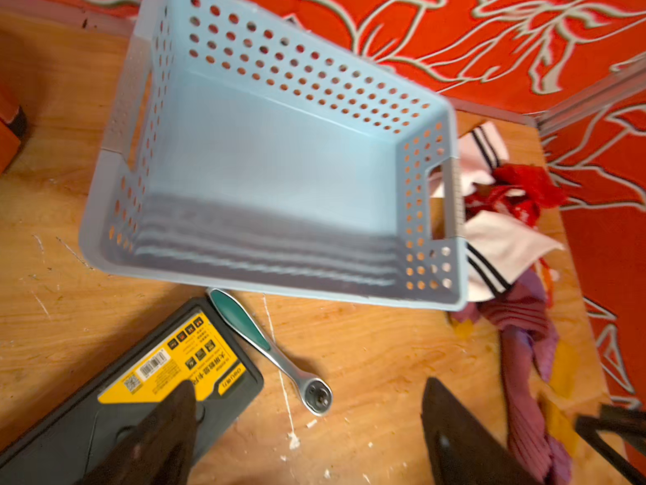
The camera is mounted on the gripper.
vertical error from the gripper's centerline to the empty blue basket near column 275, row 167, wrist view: Up 15 millimeters
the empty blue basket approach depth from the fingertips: 227 millimeters
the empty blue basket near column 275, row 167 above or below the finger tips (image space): Above
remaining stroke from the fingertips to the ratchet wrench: 115 millimeters
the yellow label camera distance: 197 millimeters
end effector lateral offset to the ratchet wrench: Left 29 millimeters
